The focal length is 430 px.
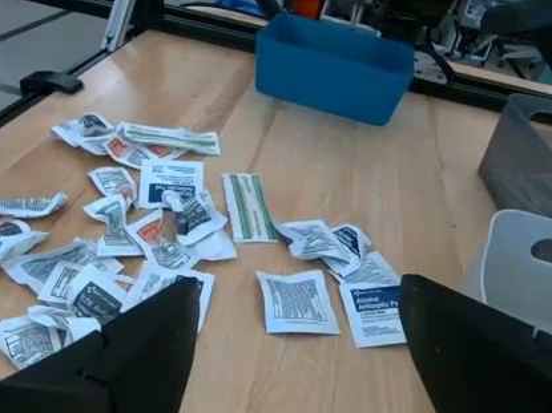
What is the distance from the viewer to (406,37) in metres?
0.595

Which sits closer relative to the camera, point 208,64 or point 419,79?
point 208,64

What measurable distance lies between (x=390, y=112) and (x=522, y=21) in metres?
0.193

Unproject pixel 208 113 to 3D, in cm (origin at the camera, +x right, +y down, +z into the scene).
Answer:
(-7.5, -10.1, 46.9)

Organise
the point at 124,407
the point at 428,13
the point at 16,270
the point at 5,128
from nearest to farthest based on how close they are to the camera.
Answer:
the point at 124,407 → the point at 16,270 → the point at 5,128 → the point at 428,13

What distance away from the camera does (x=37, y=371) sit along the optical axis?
0.058 meters

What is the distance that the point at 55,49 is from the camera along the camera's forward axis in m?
2.352

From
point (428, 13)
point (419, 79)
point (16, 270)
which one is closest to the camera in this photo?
point (16, 270)

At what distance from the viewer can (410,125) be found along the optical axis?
54.2 cm

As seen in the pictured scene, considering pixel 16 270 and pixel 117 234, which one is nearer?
pixel 16 270

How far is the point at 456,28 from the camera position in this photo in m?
1.942

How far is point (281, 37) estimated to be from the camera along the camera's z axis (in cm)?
57.2

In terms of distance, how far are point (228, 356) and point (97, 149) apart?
0.221 metres

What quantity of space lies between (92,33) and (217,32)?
239.7cm

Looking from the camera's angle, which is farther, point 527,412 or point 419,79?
point 419,79

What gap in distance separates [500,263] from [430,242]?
7.7 cm

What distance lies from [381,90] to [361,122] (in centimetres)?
4.4

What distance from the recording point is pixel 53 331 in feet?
0.760

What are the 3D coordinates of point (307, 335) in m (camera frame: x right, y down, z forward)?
(0.020, 0.081, 0.271)

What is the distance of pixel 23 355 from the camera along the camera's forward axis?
0.219m

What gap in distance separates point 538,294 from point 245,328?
8.03 inches

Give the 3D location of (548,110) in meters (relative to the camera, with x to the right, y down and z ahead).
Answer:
(0.279, -0.098, 0.454)

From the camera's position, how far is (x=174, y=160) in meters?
0.392
